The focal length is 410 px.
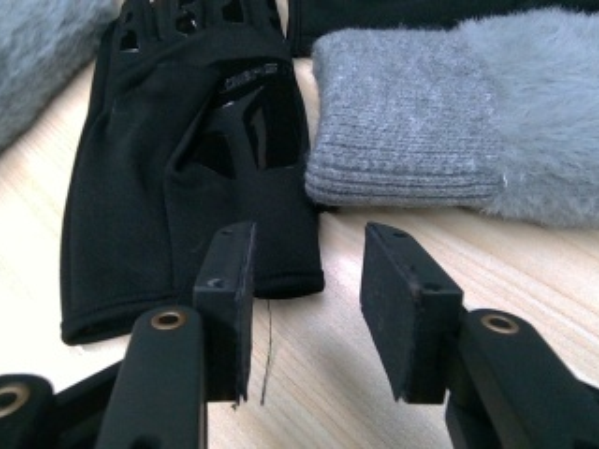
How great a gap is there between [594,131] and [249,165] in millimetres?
113

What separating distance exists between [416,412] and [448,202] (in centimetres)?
6.7

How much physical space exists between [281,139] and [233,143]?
0.020 meters

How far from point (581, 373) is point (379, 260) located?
0.278 feet

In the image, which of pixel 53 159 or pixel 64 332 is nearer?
pixel 64 332

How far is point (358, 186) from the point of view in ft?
0.442

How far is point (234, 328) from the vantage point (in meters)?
0.072

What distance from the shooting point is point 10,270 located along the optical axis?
0.492 feet

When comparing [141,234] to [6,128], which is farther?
[6,128]

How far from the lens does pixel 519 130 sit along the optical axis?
135 mm

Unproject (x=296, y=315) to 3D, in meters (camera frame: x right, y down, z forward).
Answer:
(-0.001, 0.031, 0.139)

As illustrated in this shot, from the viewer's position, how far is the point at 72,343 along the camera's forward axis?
0.426ft

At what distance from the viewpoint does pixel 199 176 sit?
0.153m

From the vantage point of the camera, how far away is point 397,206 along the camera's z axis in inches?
5.65

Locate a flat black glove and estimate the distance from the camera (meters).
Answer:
[182,159], 0.156 meters

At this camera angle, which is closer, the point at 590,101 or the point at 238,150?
the point at 590,101

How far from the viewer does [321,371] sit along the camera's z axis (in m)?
0.129

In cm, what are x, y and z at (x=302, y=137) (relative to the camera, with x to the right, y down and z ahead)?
(0.1, -3.5, 16.6)
